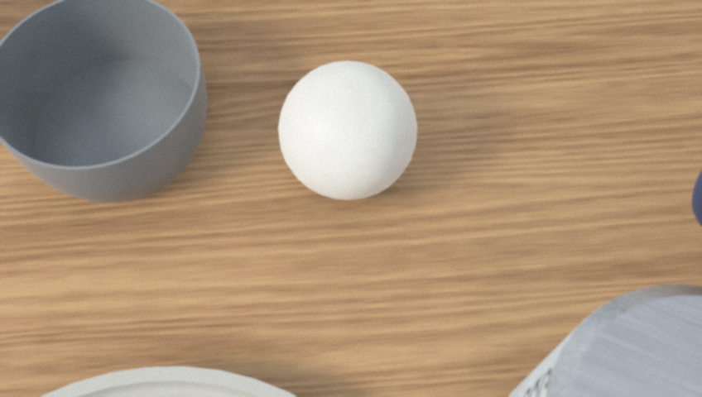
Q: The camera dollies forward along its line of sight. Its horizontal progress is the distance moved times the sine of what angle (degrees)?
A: 26
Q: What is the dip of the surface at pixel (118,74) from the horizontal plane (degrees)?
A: 0
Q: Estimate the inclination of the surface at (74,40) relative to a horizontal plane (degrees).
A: 82
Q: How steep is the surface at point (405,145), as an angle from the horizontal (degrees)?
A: 68
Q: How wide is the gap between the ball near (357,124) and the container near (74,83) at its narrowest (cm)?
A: 3.2
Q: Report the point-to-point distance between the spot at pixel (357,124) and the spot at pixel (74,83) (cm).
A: 14.3
